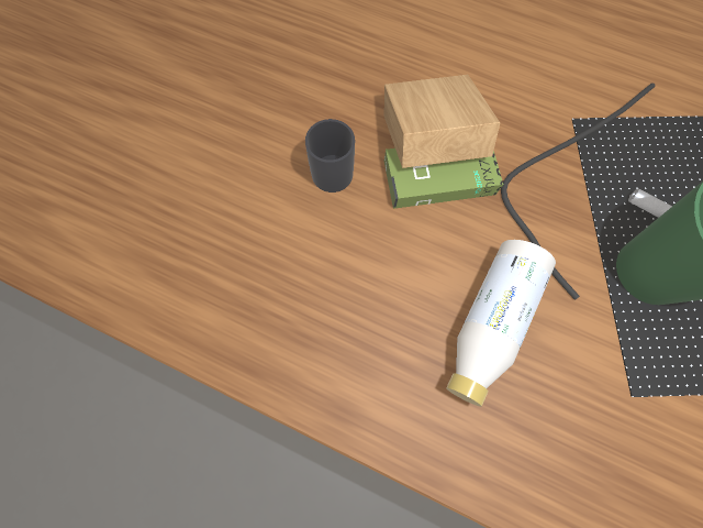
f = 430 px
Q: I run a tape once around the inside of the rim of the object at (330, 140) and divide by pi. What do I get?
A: about 0.04 m
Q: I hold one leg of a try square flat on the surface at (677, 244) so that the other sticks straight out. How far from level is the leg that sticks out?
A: about 7 deg
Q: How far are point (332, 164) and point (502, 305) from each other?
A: about 0.18 m
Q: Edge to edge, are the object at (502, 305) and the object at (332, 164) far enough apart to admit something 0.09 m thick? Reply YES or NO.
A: YES
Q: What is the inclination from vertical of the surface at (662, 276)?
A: about 7 deg
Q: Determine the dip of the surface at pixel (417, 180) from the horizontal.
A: about 0 deg
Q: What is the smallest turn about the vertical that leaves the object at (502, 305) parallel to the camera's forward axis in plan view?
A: about 27 deg
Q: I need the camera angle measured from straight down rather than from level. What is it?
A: about 18 deg
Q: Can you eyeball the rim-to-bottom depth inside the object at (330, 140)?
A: about 0.05 m
